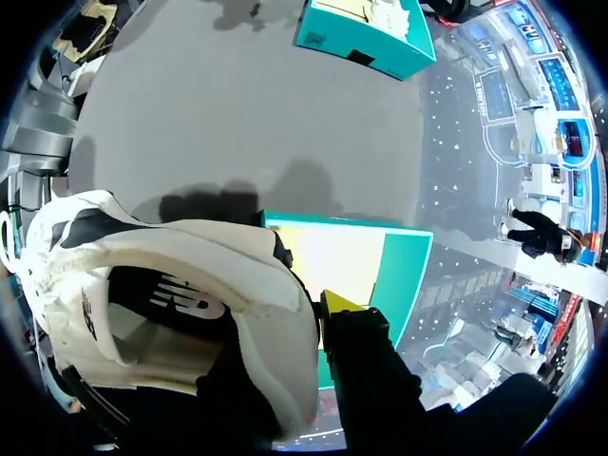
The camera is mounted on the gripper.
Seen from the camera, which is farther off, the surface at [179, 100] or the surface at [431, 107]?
The surface at [431, 107].
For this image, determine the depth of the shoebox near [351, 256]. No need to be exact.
Roughly 17 inches.
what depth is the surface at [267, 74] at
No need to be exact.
Roughly 14 inches.
